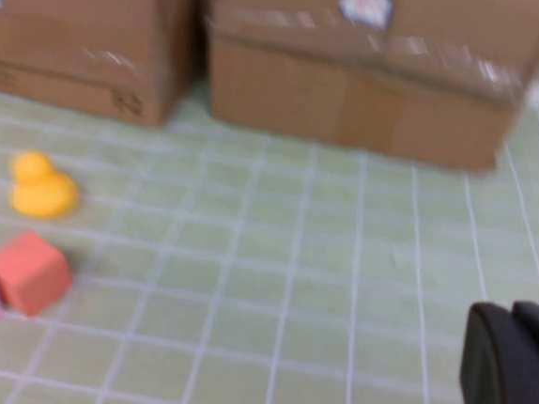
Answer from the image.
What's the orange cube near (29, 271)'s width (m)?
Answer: It measures about 0.044 meters.
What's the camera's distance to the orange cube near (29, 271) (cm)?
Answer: It's roughly 35.6 centimeters from the lens.
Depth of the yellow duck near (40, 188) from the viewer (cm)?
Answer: I'd say 43.2 centimeters.
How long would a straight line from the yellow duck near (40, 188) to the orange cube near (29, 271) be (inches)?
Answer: About 3.8 inches, straight-line.
